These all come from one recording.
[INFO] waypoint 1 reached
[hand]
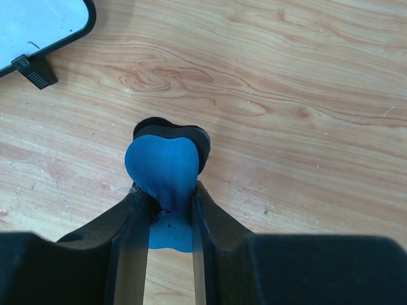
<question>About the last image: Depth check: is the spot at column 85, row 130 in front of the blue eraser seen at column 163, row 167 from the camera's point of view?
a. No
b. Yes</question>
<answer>a.</answer>
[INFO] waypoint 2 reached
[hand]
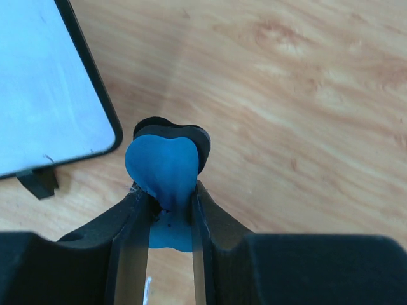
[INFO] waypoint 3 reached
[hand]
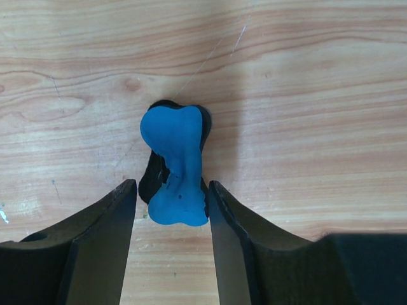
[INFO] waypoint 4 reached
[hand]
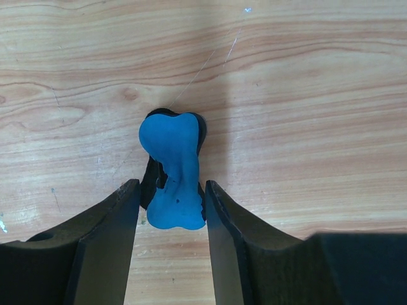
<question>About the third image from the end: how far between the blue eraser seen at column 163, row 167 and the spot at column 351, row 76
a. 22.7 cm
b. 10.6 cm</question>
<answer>a.</answer>
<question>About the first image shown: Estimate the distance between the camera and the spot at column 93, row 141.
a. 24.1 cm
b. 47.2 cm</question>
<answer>a.</answer>
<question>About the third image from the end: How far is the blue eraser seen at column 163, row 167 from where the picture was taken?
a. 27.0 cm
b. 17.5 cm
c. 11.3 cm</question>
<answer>c.</answer>
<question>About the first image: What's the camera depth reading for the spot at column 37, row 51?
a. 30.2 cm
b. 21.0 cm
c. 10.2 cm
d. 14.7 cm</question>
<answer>b.</answer>
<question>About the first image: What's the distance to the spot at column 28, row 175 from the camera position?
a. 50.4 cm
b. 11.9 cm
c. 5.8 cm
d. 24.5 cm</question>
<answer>d.</answer>
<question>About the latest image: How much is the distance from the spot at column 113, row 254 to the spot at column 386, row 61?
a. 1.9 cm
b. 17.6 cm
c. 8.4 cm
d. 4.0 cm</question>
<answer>b.</answer>
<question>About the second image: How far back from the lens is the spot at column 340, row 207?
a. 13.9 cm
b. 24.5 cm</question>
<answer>b.</answer>
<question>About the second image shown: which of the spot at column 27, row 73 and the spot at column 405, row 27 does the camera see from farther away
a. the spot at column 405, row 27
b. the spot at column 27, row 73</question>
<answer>a.</answer>
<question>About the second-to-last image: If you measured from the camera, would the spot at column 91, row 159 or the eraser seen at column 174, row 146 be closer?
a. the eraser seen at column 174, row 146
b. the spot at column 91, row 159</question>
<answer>a.</answer>
